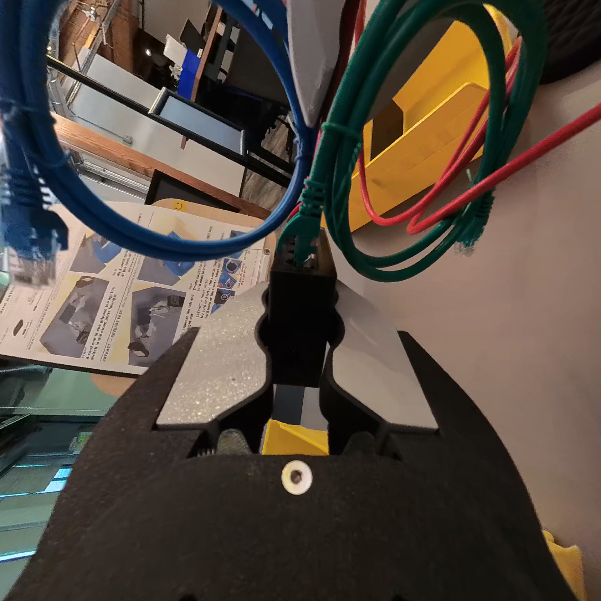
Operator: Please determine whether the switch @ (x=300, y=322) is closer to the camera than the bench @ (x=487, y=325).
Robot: yes
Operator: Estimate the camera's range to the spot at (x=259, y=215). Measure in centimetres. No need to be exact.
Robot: The camera is 319 centimetres from the spot at (x=259, y=215).
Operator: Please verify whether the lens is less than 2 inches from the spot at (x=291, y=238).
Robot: no
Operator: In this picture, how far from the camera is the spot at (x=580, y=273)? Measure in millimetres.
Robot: Depth: 207 millimetres.
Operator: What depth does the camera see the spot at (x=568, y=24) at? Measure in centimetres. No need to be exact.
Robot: Approximately 24 centimetres.
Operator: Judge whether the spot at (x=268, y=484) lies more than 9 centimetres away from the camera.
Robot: no
